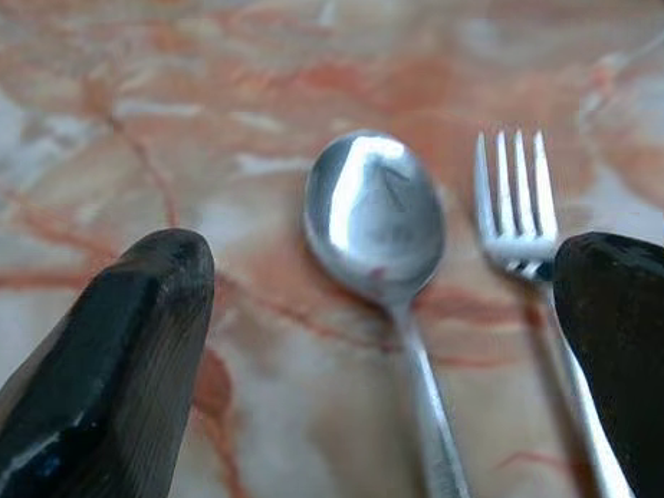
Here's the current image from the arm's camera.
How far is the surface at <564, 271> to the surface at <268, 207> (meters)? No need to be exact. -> 0.10
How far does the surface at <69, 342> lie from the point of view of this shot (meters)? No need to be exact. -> 0.06
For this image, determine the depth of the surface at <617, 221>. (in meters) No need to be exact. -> 0.18
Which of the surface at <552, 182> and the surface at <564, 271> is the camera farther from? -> surface at <552, 182>
